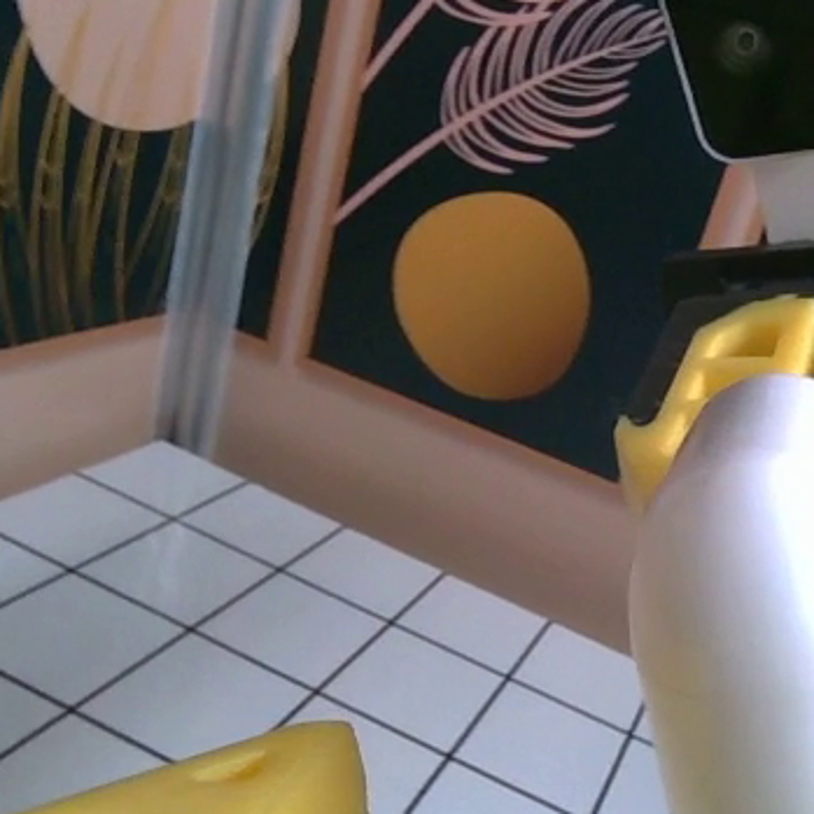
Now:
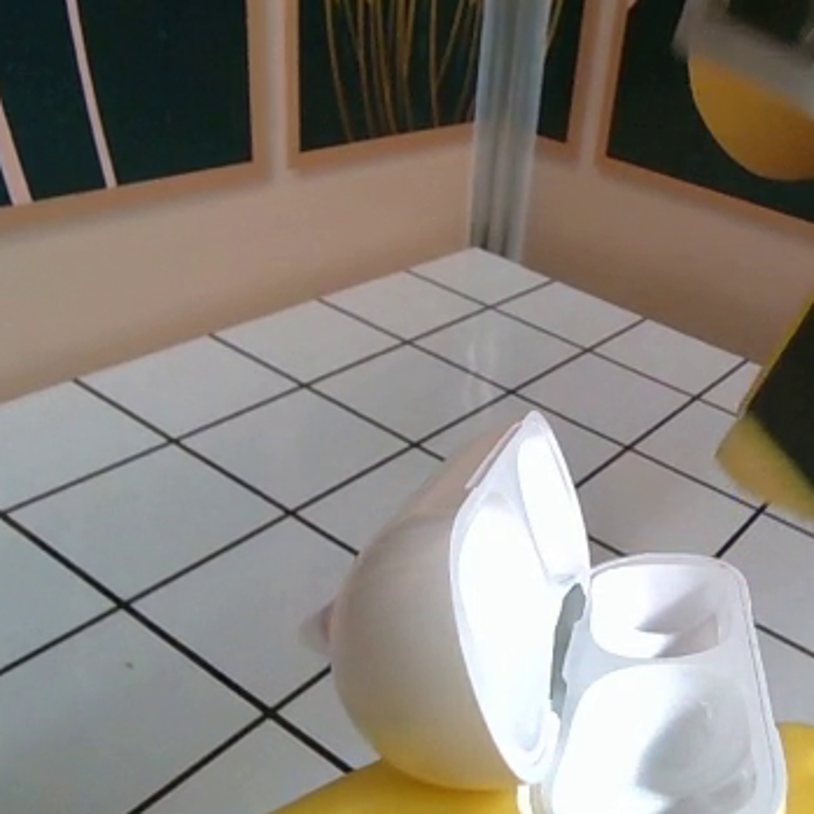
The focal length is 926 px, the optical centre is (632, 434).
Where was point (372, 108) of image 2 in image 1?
[43, 310]
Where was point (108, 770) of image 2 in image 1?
out of view
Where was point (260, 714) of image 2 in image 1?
out of view
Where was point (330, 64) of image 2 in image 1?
out of view
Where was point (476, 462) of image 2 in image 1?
moved
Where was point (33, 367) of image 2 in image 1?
out of view
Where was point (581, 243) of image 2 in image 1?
[280, 439]
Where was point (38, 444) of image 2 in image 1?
out of view
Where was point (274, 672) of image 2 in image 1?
out of view
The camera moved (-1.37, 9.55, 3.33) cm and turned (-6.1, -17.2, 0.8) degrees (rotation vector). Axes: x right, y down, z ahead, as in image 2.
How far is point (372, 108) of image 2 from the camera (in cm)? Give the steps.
In image 1: (43, 310)
Lens distortion: small
Without the rotation = (43, 310) rotated by (6.1, 17.2, -0.8) degrees = (371, 235)
Disparity in y = 235 - 108 = 127 px
Pixels from centre = 235 - 434 = -199 px
Depth = (focal length * move down - pixels from centre * move ahead) / disparity = (926 * 9.55 - (-199) * 3.33) / 127 = (8843.3 - (-662.67)) / 127 = 9505.97 / 127 = 74.9 cm
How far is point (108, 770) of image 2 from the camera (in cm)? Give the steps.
In image 1: out of view, so can't triangulate
Estimated depth: about 35.9 cm
